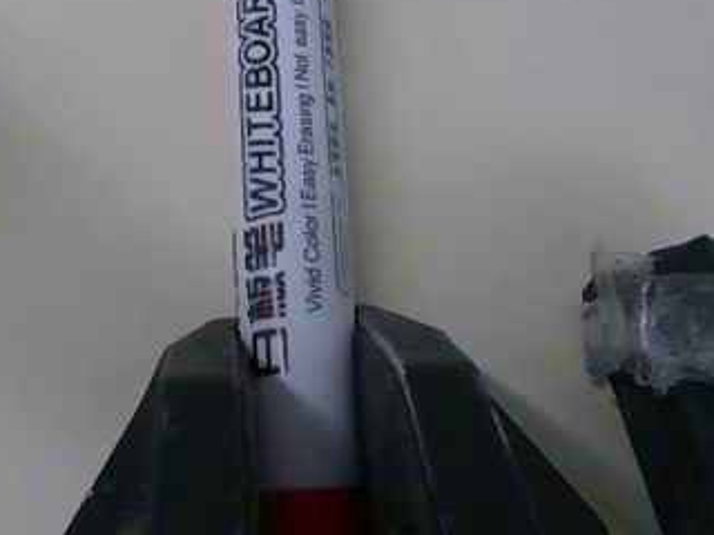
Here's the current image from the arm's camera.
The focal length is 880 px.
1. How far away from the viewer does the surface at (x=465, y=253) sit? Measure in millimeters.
Roughly 120 mm from the viewpoint.
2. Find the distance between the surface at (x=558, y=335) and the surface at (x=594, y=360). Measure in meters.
Around 0.007 m.
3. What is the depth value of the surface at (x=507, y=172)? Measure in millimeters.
Maybe 124 mm.
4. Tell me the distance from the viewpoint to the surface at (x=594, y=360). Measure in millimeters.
Roughly 113 mm from the viewpoint.
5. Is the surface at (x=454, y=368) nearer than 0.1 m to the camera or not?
Yes
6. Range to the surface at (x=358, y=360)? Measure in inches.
Somewhere near 3.7 in.
